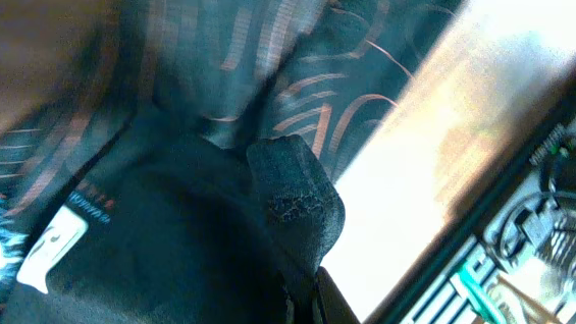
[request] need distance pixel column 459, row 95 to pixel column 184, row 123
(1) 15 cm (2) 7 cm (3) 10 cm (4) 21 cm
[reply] (4)
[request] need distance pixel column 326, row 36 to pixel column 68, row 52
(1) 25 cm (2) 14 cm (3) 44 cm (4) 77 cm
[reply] (2)
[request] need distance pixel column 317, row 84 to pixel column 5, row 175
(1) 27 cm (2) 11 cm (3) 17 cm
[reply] (3)
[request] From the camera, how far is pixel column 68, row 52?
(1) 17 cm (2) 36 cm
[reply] (1)
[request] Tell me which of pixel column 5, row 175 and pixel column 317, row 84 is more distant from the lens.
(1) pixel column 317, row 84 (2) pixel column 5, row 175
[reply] (1)
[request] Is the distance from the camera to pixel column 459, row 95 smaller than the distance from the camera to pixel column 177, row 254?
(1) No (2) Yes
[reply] (1)
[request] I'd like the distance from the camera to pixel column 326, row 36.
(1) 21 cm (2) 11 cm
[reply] (1)
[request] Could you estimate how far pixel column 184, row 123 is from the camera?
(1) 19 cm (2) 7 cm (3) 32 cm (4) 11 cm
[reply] (1)
